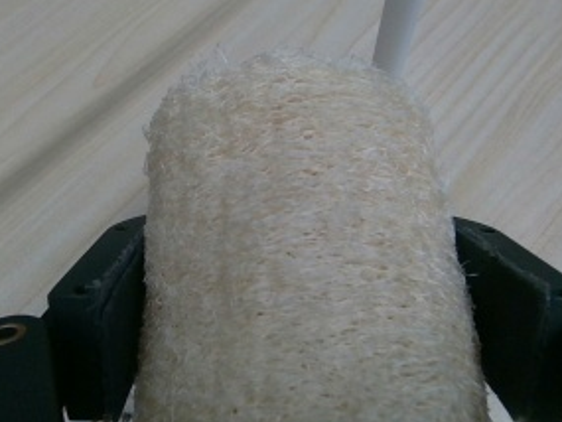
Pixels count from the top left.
Figure out whether the spot at x=507, y=32 or the thin white post at x=401, y=26 is nearer the camera. The thin white post at x=401, y=26
Figure out whether the spot at x=85, y=271 or the spot at x=36, y=156 is nearer the camera. The spot at x=85, y=271
Figure out whether the spot at x=379, y=16 or the spot at x=113, y=369 is nearer the camera. The spot at x=113, y=369
